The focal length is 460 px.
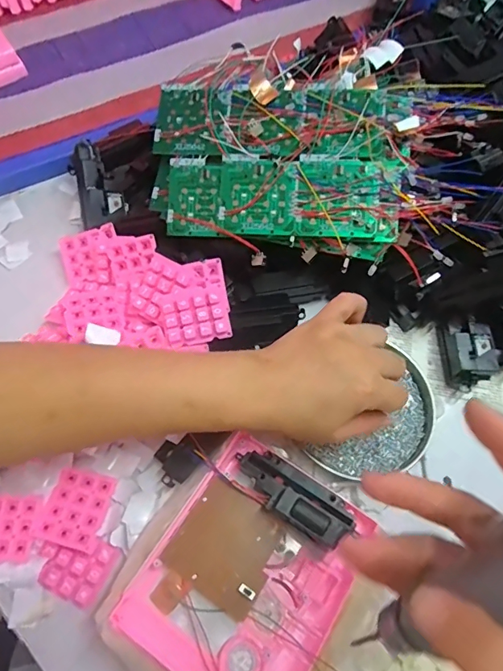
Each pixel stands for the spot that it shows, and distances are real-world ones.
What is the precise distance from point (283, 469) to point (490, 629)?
0.673ft

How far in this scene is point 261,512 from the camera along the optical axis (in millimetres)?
356

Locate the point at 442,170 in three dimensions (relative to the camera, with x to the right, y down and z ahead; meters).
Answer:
(0.179, -0.155, 0.433)

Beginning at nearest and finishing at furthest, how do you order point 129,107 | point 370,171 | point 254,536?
point 254,536 → point 370,171 → point 129,107

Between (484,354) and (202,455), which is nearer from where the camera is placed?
(202,455)

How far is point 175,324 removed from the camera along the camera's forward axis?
1.362 feet

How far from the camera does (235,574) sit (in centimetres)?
33.9

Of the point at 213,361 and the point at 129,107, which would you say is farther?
the point at 129,107

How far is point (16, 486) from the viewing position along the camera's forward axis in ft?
1.289

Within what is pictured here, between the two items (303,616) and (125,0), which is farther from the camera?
(125,0)

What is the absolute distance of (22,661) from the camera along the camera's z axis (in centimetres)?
40.7

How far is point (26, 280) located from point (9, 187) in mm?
124

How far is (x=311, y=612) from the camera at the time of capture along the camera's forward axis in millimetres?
338

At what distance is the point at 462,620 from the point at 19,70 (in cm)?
69.0

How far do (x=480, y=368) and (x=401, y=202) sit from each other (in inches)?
6.67

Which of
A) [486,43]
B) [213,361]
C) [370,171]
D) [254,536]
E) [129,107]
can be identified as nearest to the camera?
[213,361]

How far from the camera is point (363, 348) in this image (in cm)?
33.7

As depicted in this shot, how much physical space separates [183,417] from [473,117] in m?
0.394

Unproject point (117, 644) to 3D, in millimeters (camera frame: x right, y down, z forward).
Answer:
(-93, 214, 320)

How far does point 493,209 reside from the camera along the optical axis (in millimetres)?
406

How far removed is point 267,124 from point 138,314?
21.9cm

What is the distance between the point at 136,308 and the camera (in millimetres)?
438

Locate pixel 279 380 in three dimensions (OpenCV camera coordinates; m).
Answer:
(0.019, 0.031, 0.316)
